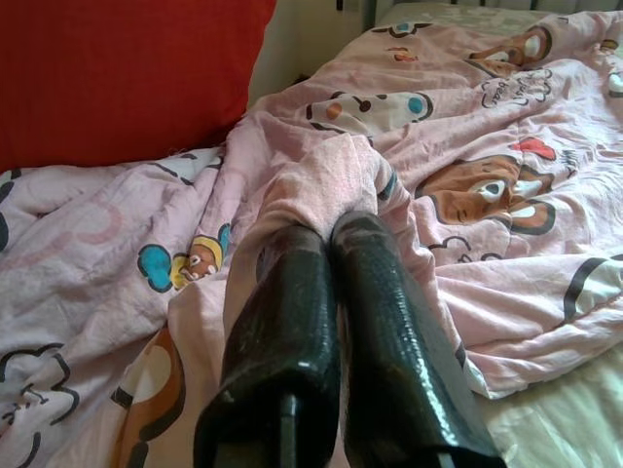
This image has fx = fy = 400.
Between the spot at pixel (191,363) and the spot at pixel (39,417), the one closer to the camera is the spot at pixel (191,363).
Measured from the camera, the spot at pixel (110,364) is 13 inches away.
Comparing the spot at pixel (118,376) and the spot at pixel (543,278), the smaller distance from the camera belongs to the spot at pixel (118,376).
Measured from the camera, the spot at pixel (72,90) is 15 inches away.
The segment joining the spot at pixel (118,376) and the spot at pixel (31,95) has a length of 11 inches.
